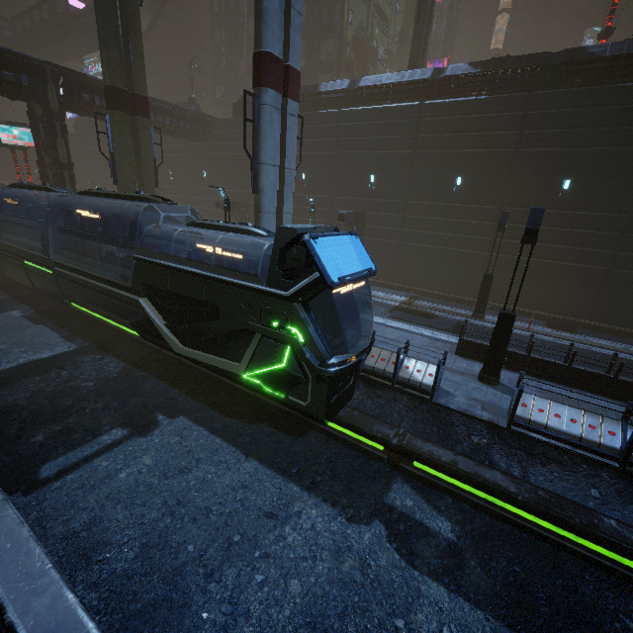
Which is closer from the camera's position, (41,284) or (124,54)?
(41,284)

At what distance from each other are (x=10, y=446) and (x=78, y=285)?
23.8 feet

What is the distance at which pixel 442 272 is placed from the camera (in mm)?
22391

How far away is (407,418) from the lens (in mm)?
9547

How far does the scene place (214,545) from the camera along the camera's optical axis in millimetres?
6121

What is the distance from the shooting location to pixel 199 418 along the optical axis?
9.55 metres

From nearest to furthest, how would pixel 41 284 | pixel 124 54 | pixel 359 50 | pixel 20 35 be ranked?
pixel 41 284
pixel 124 54
pixel 359 50
pixel 20 35

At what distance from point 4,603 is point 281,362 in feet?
19.7

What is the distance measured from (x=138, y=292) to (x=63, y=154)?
1826 cm

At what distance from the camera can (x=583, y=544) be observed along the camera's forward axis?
21.2 ft

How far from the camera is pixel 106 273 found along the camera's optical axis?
11.4 meters

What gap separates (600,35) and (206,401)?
36083 mm

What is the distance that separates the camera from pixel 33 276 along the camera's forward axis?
15.9 metres

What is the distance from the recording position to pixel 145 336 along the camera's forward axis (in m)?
12.1

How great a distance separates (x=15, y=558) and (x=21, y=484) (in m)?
2.73

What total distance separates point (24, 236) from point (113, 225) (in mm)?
12385

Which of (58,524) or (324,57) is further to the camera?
(324,57)

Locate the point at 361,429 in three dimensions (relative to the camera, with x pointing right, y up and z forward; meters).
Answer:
(1.22, -3.08, 8.61)

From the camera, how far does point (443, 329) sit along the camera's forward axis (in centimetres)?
1529

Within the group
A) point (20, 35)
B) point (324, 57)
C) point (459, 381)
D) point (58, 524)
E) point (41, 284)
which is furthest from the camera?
point (20, 35)

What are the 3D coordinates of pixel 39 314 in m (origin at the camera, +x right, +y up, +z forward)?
(-14.22, 0.13, 16.22)

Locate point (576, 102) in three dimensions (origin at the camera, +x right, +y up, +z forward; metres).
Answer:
(13.60, 11.22, 16.58)

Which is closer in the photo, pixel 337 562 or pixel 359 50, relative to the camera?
pixel 337 562
